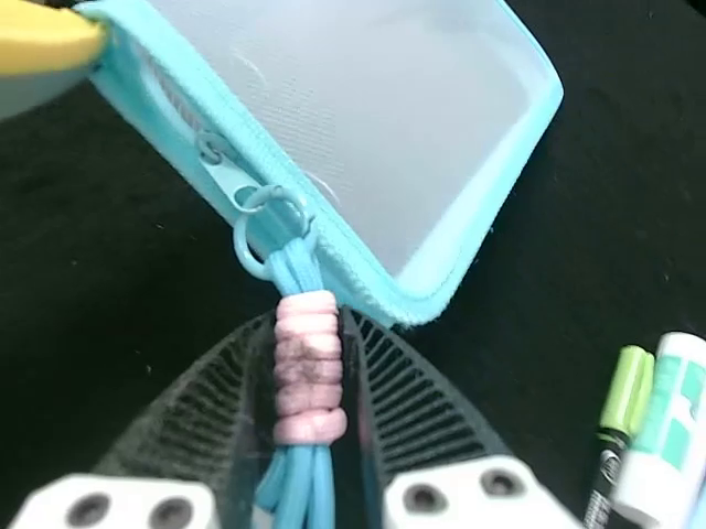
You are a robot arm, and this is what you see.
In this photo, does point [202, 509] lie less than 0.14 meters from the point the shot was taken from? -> Yes.
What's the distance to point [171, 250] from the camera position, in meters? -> Roughly 0.201 meters.
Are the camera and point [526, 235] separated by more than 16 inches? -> No.
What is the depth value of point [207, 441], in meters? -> Around 0.088 meters.
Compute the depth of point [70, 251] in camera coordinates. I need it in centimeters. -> About 19.3 centimeters from the camera.
